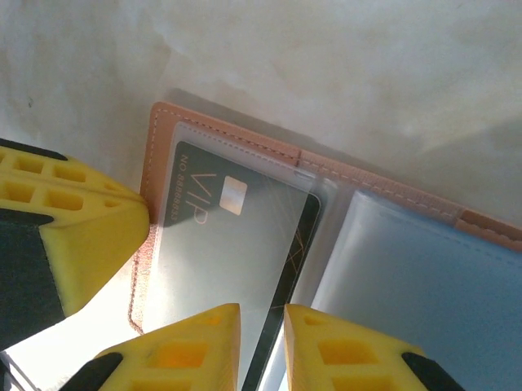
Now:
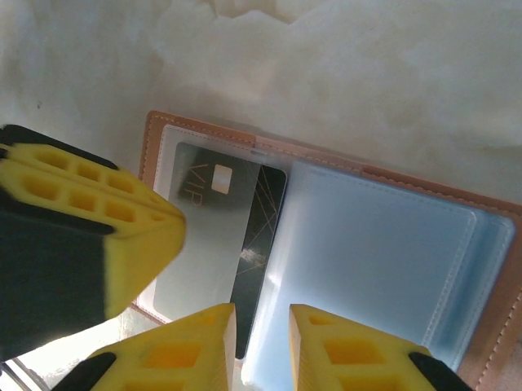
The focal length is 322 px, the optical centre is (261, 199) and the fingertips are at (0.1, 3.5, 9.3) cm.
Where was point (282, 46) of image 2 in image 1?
[331, 27]
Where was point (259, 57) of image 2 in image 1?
[298, 43]
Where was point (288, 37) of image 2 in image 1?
[340, 14]
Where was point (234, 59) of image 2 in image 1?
[262, 47]
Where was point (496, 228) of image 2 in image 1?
out of view
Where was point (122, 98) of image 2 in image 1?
[123, 94]
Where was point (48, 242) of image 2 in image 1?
out of view
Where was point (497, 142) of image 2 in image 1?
out of view
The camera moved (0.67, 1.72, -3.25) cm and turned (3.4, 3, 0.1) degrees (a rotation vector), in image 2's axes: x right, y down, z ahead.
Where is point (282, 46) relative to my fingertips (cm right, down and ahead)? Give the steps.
In image 1: (331, 27)
Lens distortion: small
Corrected for the turn = (331, 27) rotated by (-3.4, -3, -0.1) degrees = (311, 52)
Disparity in x = 311 - 282 = 29 px
Pixels from centre = 311 - 261 = 50 px
Depth = (focal length * move right - pixels from centre * move ahead) / disparity = (322 * 0.67 - 50 * (-3.25)) / 29 = (215.74 - (-162.5)) / 29 = 378.24 / 29 = 13.0 cm
Right of the camera = (x - centre x) * depth / focal length = (282 - 261) * 13.0 / 322 = 0.8 cm
Down from the camera = (y - centre y) * depth / focal length = (46 - 199) * 13.0 / 322 = -6.2 cm
From the fingertips = (right, down, depth) - fingertips = (0.8, -6.2, 13.0) - (0.1, 3.5, 9.3) = (0.7, -9.7, 3.7) cm
Between the fingers? no
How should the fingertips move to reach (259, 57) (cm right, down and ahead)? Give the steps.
In image 1: (298, 43)
Lens distortion: small
Corrected for the turn = (298, 43) rotated by (-3.4, -3, -0.1) degrees = (280, 67)
Disparity in x = 280 - 259 = 21 px
Pixels from centre = 280 - 261 = 19 px
Depth = (focal length * move right - pixels from centre * move ahead) / disparity = (322 * 0.67 - 19 * (-3.25)) / 21 = (215.74 - (-61.75)) / 21 = 277.49 / 21 = 13.2 cm
Right of the camera = (x - centre x) * depth / focal length = (259 - 261) * 13.2 / 322 = -0.1 cm
Down from the camera = (y - centre y) * depth / focal length = (57 - 199) * 13.2 / 322 = -5.8 cm
From the fingertips = (right, down, depth) - fingertips = (-0.1, -5.8, 13.2) - (0.1, 3.5, 9.3) = (-0.2, -9.3, 3.9) cm
Between the fingers? no
